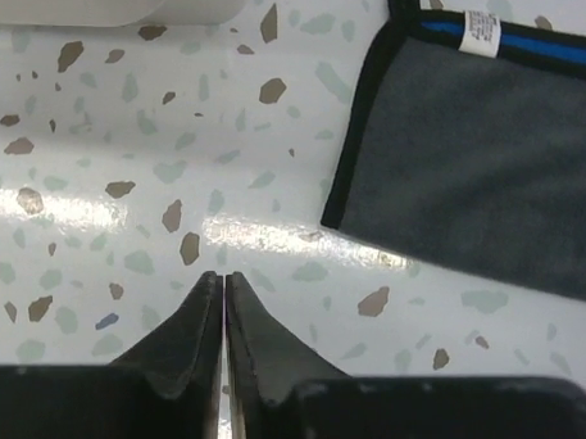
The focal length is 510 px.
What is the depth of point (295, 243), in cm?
31.0
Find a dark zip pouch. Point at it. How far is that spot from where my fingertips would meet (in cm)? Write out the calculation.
Where the fingertips would meet: pixel (222, 283), depth ≈ 14.9 cm
Dark zip pouch: pixel (482, 163), depth ≈ 29.4 cm
Ahead = object depth - fingertip depth = 29.4 - 14.9 = 14.5 cm
Right of the fingertips ≈ 15.1 cm
Down from the fingertips ≈ -5.2 cm
Straight-line distance = √(ahead² + right² + down²) = √(14.5² + 15.1² + (-5.2)²) = 21.6 cm
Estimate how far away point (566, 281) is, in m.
0.282
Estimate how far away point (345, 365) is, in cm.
29.8
